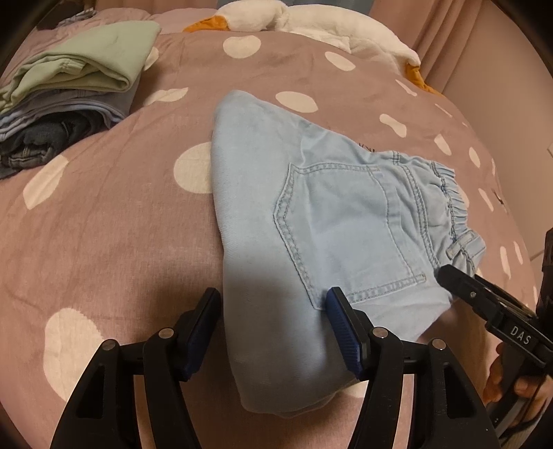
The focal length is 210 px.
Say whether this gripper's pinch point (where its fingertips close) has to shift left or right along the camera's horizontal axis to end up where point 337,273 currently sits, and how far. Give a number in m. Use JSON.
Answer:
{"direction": "right", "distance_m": 0.037}

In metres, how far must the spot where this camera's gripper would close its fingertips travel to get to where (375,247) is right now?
0.07

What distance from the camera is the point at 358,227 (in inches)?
5.53

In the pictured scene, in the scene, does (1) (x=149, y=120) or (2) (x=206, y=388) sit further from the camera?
(1) (x=149, y=120)

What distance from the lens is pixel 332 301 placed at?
9.9 centimetres

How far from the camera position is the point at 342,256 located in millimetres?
129

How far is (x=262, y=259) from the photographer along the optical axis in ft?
0.34

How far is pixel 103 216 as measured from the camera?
0.402 ft

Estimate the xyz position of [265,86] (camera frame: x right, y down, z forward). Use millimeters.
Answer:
(-17, -234, 274)

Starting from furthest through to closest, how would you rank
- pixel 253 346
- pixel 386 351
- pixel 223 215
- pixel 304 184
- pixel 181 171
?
pixel 181 171
pixel 304 184
pixel 223 215
pixel 253 346
pixel 386 351

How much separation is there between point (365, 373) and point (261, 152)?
129 millimetres

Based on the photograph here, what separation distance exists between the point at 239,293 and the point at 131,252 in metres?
0.08

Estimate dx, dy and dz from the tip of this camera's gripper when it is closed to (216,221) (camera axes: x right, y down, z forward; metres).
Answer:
(-0.041, -0.045, 0.013)

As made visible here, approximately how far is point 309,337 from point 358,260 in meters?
0.06

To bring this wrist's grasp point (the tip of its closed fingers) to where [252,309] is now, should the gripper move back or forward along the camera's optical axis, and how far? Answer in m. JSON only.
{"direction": "back", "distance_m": 0.037}

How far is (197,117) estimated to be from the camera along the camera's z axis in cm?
20.3

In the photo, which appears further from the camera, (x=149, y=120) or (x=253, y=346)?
(x=149, y=120)

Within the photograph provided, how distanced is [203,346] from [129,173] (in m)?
0.15

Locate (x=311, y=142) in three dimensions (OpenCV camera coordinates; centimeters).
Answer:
(2.8, -7.4, 15.6)

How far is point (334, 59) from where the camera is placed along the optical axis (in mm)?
306

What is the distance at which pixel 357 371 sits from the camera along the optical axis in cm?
6.2

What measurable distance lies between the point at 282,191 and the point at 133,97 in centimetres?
27.2

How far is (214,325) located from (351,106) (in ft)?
1.25

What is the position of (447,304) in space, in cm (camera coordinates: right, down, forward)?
(13.1, 5.3, 11.8)

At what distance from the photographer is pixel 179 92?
22.7 cm

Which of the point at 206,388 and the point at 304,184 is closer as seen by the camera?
the point at 206,388

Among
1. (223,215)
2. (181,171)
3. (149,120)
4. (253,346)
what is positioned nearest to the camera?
(253,346)
